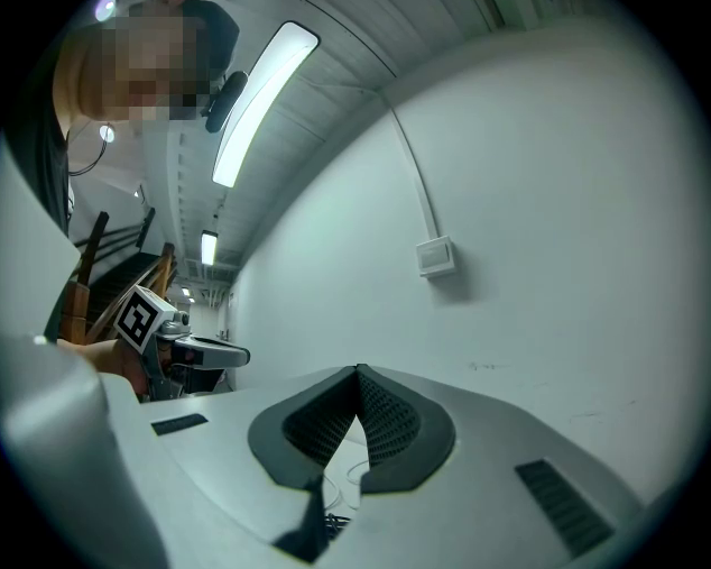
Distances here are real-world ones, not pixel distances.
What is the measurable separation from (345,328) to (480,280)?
45.5 centimetres

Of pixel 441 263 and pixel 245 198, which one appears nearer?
pixel 441 263

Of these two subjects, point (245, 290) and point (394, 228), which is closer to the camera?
point (394, 228)

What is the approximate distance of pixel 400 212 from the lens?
0.508 m

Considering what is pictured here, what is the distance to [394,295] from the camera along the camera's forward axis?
1.597 feet

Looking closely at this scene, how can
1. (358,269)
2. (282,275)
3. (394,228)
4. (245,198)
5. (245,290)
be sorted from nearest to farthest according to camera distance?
(394,228) < (358,269) < (282,275) < (245,198) < (245,290)

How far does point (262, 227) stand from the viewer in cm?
191.0

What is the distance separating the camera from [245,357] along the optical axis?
0.653ft

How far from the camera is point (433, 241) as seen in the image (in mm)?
380

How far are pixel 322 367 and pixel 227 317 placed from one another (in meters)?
3.616

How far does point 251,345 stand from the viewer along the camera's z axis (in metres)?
1.535

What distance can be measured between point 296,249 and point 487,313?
3.321ft

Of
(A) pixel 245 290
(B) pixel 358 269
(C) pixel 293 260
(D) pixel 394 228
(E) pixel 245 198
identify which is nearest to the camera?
(D) pixel 394 228

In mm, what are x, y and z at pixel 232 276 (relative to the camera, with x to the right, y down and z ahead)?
(-2769, -175, 3328)

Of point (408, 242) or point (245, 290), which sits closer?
point (408, 242)

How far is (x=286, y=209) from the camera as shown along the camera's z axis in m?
1.341

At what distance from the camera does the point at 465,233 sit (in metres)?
0.361

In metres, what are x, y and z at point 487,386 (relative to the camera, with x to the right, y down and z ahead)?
(0.283, 0.220, 0.276)

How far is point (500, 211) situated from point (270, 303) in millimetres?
1389

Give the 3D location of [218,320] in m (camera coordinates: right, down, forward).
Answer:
(-3.725, 0.978, 3.803)

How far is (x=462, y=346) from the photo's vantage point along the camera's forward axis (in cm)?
33.4

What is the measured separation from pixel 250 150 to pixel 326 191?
964mm

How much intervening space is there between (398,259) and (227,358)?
0.464 meters
